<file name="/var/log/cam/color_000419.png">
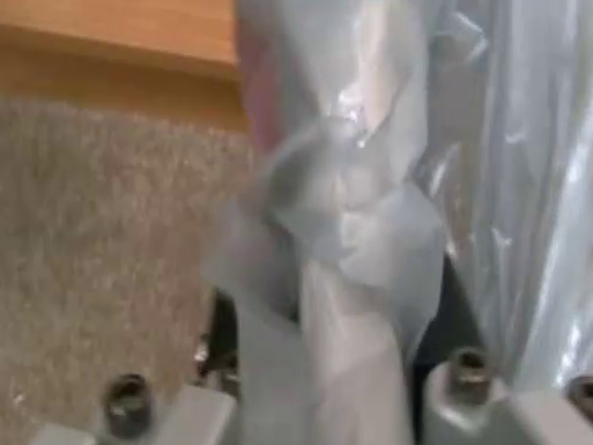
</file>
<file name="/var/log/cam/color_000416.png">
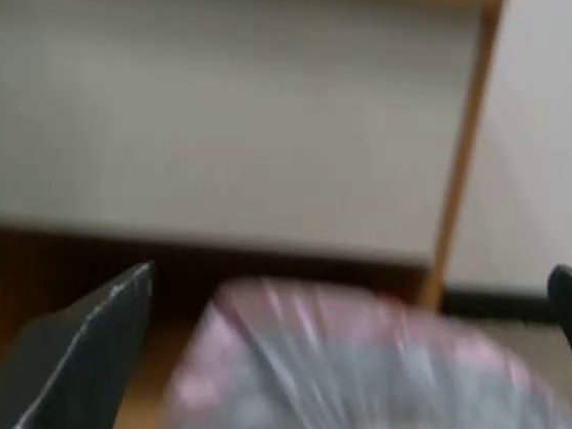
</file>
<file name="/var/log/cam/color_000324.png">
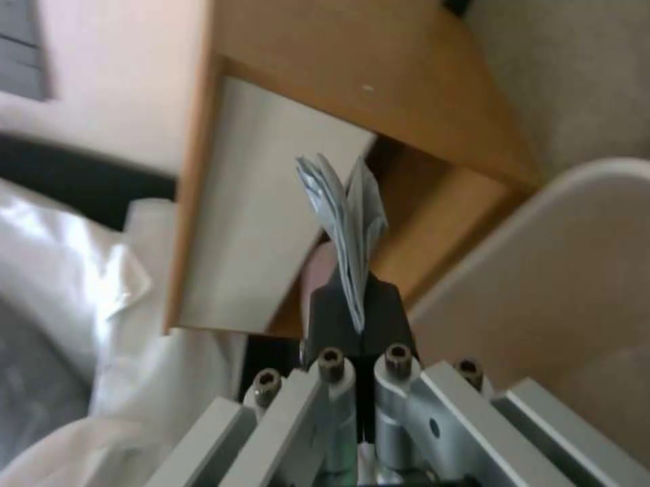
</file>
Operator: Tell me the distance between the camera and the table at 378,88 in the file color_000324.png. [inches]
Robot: 13.2
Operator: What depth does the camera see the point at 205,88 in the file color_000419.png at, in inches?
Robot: 14.4
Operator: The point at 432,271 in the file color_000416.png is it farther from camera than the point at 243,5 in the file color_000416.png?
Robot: Yes.
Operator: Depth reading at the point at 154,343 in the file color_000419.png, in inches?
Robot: 13.7
